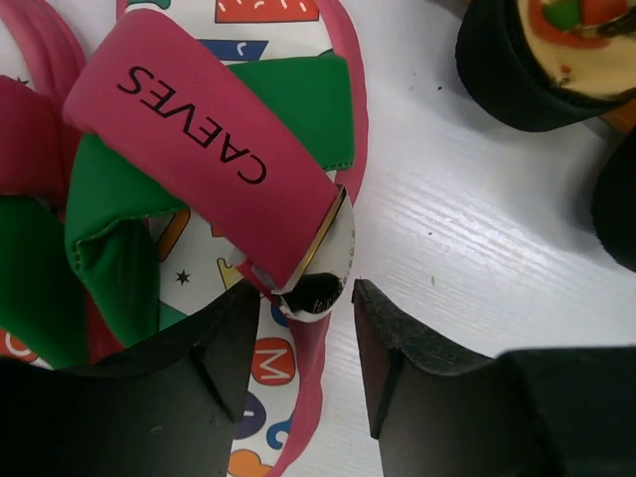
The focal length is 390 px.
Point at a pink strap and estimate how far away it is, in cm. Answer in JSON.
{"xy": [173, 109], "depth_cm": 10.8}
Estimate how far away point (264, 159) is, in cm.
11.9
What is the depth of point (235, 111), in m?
0.115
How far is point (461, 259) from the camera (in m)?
0.210
